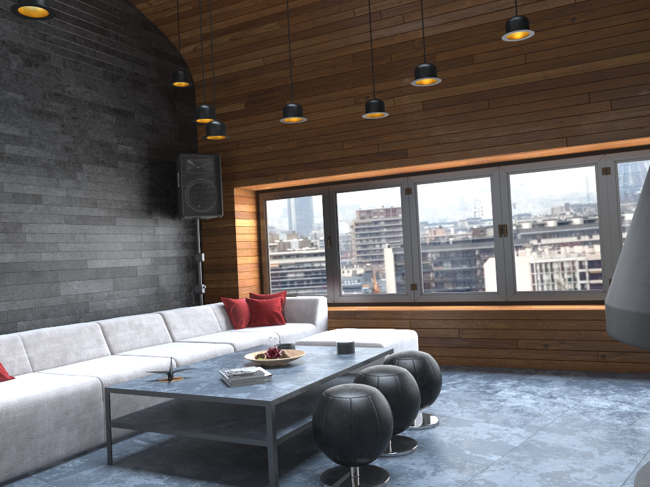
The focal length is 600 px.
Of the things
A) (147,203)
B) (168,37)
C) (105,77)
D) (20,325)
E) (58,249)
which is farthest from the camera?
(168,37)

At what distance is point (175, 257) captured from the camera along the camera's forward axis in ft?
22.2

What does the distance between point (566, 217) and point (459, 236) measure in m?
1.04

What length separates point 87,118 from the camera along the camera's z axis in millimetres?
5781

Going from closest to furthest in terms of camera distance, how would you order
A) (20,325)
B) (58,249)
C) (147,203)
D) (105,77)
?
(20,325) < (58,249) < (105,77) < (147,203)

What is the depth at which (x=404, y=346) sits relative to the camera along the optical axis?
487 cm

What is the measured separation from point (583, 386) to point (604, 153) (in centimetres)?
222

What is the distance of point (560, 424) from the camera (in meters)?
3.73

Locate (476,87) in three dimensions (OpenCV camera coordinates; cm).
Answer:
(143, -146, 567)

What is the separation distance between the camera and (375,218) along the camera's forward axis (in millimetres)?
6666

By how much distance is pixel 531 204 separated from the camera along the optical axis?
590cm

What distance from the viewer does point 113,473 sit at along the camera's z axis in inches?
128

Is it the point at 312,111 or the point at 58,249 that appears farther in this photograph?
the point at 312,111

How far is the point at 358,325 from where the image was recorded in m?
6.25

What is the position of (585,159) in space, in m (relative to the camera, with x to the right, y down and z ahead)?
(2.43, -0.78, 5.65)

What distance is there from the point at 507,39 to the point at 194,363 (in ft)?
10.0

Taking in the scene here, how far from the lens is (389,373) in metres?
3.35

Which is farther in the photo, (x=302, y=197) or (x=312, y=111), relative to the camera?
(x=302, y=197)

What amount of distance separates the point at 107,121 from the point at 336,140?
2331 mm

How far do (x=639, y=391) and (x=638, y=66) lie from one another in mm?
2648

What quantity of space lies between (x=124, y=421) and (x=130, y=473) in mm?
296

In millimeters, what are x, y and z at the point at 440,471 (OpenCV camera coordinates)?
(582, 1143, 3046)

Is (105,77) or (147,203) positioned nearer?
(105,77)
